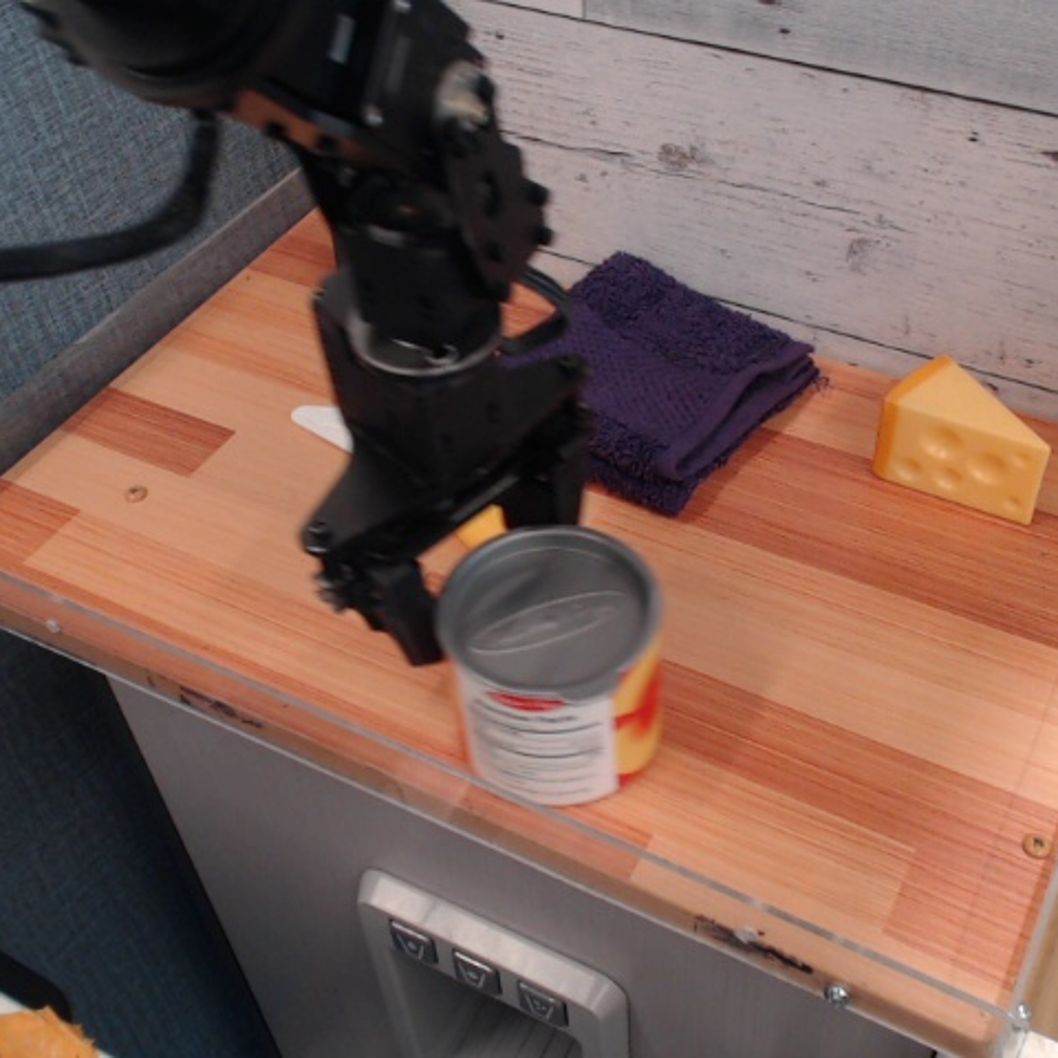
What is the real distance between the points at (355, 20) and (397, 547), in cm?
15.8
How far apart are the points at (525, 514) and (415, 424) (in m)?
0.087
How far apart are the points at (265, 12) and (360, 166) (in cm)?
11.9
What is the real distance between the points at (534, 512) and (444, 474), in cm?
6.6
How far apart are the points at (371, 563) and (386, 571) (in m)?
0.005
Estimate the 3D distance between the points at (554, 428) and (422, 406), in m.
0.063
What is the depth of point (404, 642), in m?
0.393
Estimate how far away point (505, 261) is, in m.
0.331
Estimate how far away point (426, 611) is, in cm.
39.1
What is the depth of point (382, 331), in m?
0.342
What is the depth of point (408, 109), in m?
0.273
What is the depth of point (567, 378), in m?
0.398
